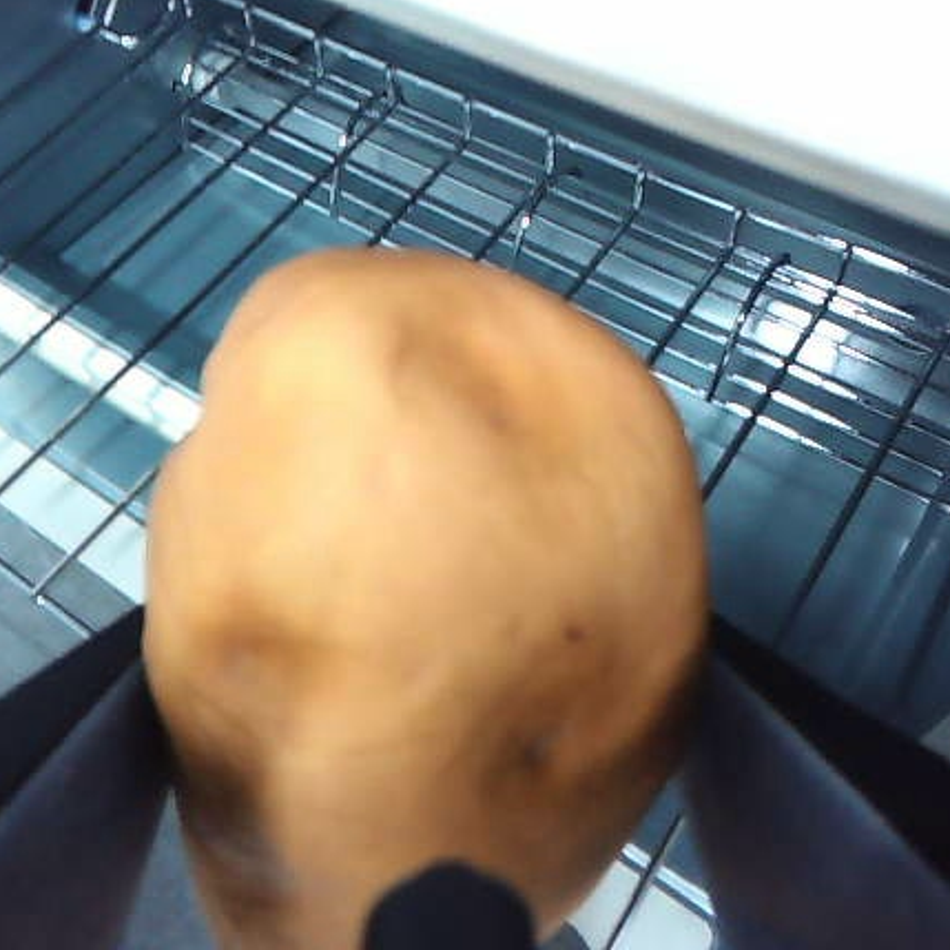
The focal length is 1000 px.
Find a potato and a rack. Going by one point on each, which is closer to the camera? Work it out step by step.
Potato: pixel (419, 599), depth ≈ 8.2 cm
Rack: pixel (443, 173), depth ≈ 30.6 cm
Comparison: 8.2 < 30.6
Closer: potato
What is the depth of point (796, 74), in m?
0.087
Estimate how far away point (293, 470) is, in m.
0.086
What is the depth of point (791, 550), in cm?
26.3
